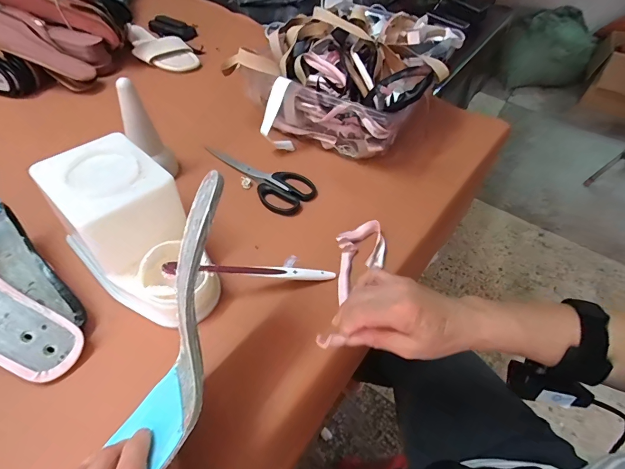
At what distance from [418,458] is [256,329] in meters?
0.295

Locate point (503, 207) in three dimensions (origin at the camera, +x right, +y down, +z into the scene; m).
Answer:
(0.859, -0.123, 1.621)

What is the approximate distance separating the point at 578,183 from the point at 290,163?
5.310 ft

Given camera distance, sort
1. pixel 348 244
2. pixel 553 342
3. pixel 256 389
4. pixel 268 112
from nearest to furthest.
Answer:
1. pixel 553 342
2. pixel 256 389
3. pixel 348 244
4. pixel 268 112

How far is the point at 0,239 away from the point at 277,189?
0.315 m

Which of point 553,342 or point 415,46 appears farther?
point 415,46

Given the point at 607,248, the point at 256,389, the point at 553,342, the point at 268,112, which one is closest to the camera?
the point at 553,342

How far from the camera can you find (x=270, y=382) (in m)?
0.363

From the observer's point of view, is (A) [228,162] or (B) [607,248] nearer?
(A) [228,162]

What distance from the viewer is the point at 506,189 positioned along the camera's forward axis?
1653 mm

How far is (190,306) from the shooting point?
25.6cm

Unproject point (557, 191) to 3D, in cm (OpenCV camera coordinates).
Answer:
(109.9, -19.5, 161.5)

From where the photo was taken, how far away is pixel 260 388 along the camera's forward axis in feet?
1.172

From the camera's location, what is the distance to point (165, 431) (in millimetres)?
256

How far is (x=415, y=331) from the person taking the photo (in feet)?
1.016

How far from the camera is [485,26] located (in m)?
1.042

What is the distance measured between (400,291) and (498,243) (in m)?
1.361

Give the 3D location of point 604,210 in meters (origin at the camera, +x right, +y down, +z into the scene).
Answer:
(1.275, -0.105, 1.575)

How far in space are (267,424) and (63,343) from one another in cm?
20.5

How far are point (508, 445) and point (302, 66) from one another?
615 millimetres

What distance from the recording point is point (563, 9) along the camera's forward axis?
1755mm

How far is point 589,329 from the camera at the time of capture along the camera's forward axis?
1.017 feet

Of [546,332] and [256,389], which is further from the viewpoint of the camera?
[256,389]
